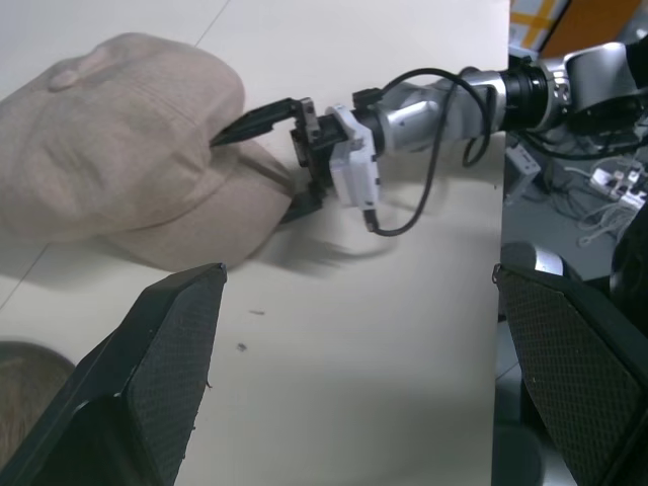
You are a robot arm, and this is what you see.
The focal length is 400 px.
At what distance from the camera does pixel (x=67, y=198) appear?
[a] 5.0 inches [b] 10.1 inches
b
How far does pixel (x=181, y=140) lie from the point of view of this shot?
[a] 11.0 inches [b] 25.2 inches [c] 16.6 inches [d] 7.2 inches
a
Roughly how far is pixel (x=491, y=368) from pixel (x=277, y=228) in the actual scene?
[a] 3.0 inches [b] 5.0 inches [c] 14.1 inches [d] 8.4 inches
d
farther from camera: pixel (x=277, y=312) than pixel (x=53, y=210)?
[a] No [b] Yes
b
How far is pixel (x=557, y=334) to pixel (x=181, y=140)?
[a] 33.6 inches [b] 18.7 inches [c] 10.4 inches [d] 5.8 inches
c
